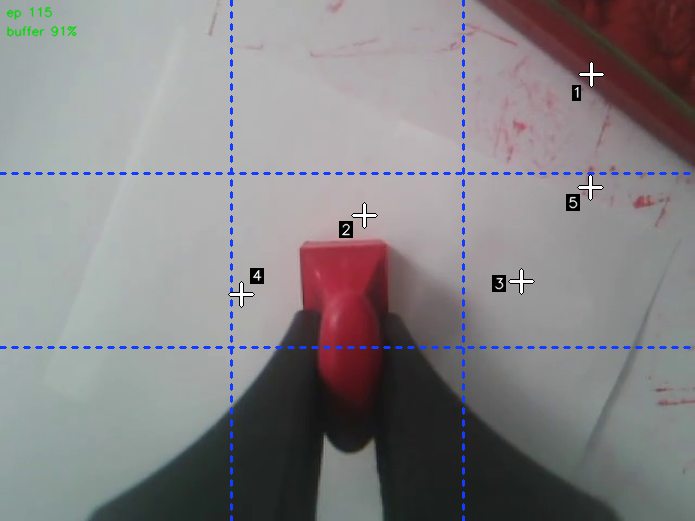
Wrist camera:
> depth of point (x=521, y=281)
13.5 cm
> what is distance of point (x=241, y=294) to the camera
13.9 cm
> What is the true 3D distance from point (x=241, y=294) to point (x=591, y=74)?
10.4 cm
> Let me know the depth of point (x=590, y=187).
13.7 cm
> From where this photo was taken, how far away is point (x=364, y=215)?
13.8 cm
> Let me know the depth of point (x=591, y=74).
13.4 cm
